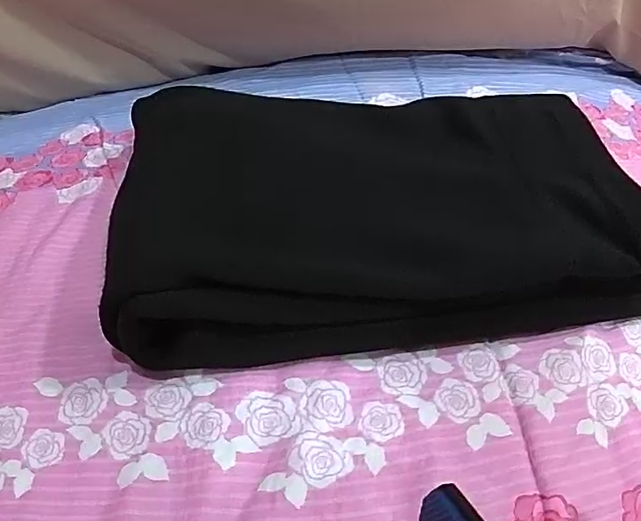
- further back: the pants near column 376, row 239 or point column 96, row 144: point column 96, row 144
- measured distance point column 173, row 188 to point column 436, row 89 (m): 0.33
